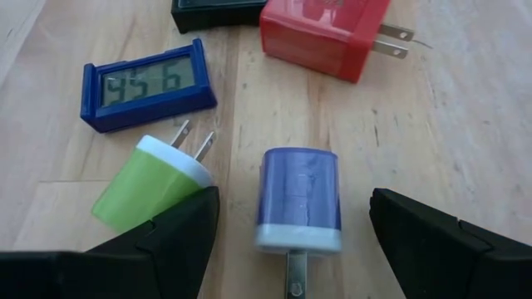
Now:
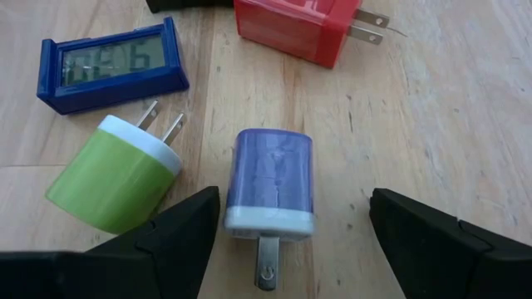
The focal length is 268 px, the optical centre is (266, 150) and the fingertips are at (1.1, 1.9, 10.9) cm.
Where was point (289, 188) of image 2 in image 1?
[317, 206]
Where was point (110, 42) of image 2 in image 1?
[143, 64]
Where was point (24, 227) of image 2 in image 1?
[69, 238]
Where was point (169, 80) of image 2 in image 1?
[198, 99]
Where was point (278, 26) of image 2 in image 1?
[302, 44]
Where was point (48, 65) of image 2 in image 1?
[89, 87]
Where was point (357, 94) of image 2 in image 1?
[382, 108]
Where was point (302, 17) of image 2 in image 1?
[327, 35]
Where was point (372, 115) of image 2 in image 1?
[398, 129]
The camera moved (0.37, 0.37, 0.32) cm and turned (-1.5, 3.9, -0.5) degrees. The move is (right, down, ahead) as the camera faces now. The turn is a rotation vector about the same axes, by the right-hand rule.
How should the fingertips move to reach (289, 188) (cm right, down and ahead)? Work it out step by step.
In image 1: (317, 206)
Lens distortion: small
With the camera's turn undone = (317, 206) rotated by (1.5, -3.9, 0.5) degrees = (298, 199)
Parallax in y = 199 - 188 = 11 px
Pixels from centre = 199 - 150 = 49 px
Depth = (focal length * move down - pixels from centre * move ahead) / parallax = (268 * 0.37 - 49 * 0.32) / 11 = (99.16 - 15.68) / 11 = 83.48 / 11 = 7.6 cm
Right of the camera = (x - centre x) * depth / focal length = (289 - 266) * 7.6 / 268 = 0.7 cm
Down from the camera = (y - centre y) * depth / focal length = (188 - 150) * 7.6 / 268 = 1.1 cm
Offset = (right, down, depth) - fingertips = (0.7, 1.1, 7.6) - (1.1, 1.9, 10.9) = (-0.4, -0.8, -3.3) cm
Would closing now pinch that exact spot? no
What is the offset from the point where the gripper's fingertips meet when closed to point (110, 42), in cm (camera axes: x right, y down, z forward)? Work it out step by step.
In image 1: (143, 64)
Lens distortion: small, but the point shifts too little to triangulate reliably
Depth by eye: about 12.7 cm
Right of the camera = (x - centre x) * depth / focal length = (110 - 266) * 12.7 / 268 = -7.4 cm
Down from the camera = (y - centre y) * depth / focal length = (42 - 150) * 12.7 / 268 = -5.1 cm
Offset = (right, down, depth) - fingertips = (-7.4, -5.1, 12.7) - (1.1, 1.9, 10.9) = (-8.5, -7.0, 1.8) cm
Would closing now pinch that exact spot? no
